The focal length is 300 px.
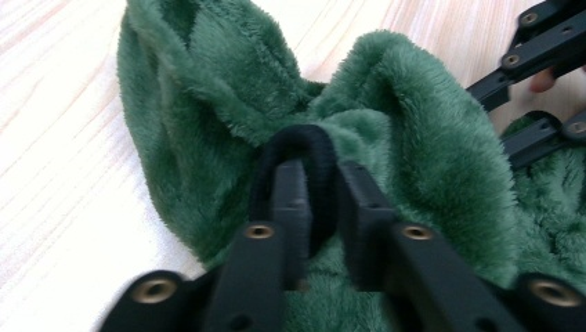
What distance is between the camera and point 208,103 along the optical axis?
4.60 inches

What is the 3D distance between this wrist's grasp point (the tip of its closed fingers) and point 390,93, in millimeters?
49

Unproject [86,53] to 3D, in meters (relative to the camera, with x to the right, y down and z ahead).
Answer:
(-0.116, -0.064, 0.167)

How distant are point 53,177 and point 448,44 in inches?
10.30

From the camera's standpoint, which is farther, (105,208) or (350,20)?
(350,20)

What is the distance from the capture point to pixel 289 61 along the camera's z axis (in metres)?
0.153

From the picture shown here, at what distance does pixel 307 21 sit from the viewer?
0.681 ft

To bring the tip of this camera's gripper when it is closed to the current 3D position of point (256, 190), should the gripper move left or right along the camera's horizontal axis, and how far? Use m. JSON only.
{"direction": "left", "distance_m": 0.023}

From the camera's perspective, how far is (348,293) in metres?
0.100

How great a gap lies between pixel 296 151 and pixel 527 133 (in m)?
0.123

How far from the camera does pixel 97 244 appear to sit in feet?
0.427

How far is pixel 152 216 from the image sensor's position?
13.9cm

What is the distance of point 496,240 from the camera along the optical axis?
0.316ft

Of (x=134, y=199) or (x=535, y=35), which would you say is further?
(x=535, y=35)

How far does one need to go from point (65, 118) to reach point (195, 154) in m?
0.087

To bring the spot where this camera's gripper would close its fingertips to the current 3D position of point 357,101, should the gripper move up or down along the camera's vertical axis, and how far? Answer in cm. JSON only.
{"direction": "up", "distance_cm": 3.7}

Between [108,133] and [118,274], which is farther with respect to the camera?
[108,133]

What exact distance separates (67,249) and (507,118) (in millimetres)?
264

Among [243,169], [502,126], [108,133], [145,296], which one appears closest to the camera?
[145,296]

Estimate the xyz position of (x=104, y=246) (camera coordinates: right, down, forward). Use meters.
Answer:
(-0.082, 0.035, 0.130)

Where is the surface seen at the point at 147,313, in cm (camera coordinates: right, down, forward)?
(-2.6, 2.6, 5.2)

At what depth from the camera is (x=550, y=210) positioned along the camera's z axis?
0.166 meters

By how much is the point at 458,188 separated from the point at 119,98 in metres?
0.166

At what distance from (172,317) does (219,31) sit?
0.114 meters

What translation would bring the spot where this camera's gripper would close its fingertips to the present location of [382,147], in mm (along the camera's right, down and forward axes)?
(26, -15, 6)

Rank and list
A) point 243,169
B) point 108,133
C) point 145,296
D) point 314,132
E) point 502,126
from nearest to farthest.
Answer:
point 145,296, point 314,132, point 243,169, point 108,133, point 502,126

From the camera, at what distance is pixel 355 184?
0.285ft
